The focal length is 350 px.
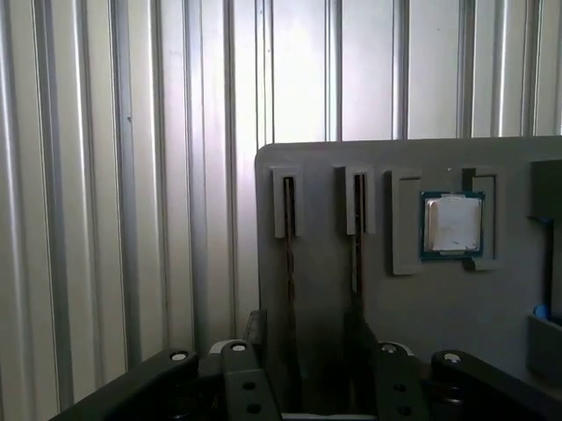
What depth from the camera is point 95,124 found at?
19.3 centimetres

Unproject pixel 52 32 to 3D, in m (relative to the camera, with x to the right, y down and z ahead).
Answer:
(-0.126, -0.100, 0.189)

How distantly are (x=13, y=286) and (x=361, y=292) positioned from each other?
19.8 centimetres

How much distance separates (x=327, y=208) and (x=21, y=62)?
186 mm

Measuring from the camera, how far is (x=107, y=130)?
19.3 cm

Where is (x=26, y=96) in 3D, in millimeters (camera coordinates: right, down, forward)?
(-141, -65, 189)

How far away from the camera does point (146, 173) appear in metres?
0.196

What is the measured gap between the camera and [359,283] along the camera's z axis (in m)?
0.193

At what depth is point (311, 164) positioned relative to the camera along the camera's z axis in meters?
0.192

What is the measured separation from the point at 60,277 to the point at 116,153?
7.9 centimetres

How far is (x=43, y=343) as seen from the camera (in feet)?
0.655

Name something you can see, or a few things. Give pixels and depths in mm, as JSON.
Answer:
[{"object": "ram", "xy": [289, 264], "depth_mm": 190}, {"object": "square silver processor chip", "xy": [452, 224], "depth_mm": 188}]

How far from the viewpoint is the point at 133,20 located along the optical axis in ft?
0.622

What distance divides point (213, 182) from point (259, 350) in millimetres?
110

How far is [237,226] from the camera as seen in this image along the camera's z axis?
20.0 cm
